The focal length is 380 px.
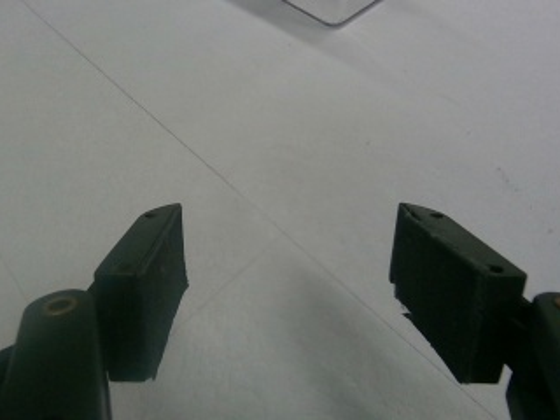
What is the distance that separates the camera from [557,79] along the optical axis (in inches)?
7.84

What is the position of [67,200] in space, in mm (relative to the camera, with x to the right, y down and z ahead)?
(-97, -4, 167)

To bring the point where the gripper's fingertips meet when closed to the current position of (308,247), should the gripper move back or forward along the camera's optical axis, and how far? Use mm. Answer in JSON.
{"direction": "forward", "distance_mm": 42}

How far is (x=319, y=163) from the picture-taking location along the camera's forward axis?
0.575 ft

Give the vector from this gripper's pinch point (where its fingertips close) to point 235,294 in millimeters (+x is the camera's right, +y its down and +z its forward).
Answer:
(-18, 26, 32)

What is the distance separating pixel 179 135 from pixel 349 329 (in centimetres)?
11.9

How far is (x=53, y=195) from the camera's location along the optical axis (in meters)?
0.168

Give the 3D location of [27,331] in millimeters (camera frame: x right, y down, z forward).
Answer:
(-40, 19, 58)

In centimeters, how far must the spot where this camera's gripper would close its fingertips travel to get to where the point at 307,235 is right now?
4.6

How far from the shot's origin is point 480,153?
17.7 cm

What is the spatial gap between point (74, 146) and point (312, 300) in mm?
138

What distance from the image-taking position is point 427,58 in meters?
0.209

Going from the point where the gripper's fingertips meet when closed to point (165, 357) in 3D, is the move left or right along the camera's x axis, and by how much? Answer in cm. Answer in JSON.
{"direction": "left", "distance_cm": 4.2}

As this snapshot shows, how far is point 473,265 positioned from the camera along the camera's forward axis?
0.239 feet

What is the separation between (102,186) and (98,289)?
4.64 inches

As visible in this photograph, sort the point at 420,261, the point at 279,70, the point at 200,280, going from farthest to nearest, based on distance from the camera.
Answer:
the point at 279,70 > the point at 200,280 > the point at 420,261

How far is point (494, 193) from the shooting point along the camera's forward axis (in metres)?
0.166

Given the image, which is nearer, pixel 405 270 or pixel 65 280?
pixel 405 270

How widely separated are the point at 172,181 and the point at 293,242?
0.063 metres

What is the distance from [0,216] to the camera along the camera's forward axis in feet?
0.535

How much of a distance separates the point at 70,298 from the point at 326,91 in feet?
0.539

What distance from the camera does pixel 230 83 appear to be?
0.203 metres

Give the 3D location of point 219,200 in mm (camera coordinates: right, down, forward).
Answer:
(-27, -4, 166)

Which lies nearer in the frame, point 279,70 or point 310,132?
point 310,132

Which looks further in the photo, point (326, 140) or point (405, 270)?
point (326, 140)

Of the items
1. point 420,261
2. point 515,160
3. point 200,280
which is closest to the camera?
point 420,261

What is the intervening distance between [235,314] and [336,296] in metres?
0.038
